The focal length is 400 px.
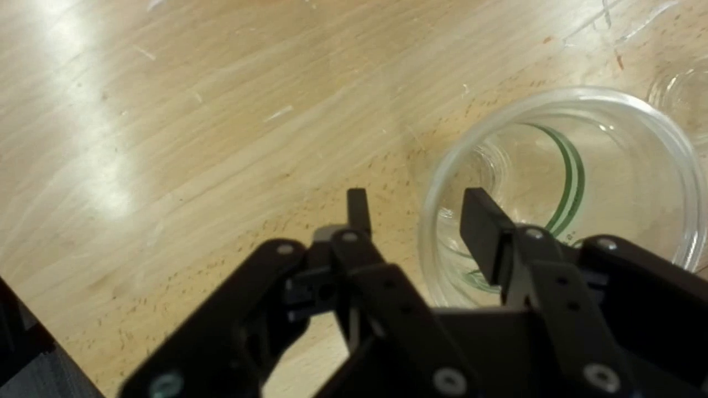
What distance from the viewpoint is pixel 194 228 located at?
23.8 centimetres

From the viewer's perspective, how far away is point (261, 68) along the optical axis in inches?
8.75

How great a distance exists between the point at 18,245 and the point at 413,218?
0.23 meters

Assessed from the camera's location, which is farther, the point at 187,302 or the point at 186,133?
the point at 187,302

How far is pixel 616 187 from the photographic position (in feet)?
0.82

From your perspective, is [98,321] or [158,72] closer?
[158,72]

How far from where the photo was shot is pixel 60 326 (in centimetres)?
24.5

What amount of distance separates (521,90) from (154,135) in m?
0.21

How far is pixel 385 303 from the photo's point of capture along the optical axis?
0.294ft

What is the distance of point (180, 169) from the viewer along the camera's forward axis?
9.09 inches

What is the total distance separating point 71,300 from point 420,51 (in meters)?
0.25

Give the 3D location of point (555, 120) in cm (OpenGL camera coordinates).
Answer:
(11.6, 4.4, -23.8)

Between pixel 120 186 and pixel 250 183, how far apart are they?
7.3cm

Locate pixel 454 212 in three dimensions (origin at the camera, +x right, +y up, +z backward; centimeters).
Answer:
(6.0, -1.1, -24.9)

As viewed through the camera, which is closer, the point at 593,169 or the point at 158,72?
the point at 158,72

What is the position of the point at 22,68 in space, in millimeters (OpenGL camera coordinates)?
(-179, 67, -215)

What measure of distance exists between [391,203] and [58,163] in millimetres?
190

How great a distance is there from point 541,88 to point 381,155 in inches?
3.94

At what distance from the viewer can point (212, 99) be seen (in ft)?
0.73

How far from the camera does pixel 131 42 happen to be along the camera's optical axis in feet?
0.71

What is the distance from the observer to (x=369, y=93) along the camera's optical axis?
22.8 cm
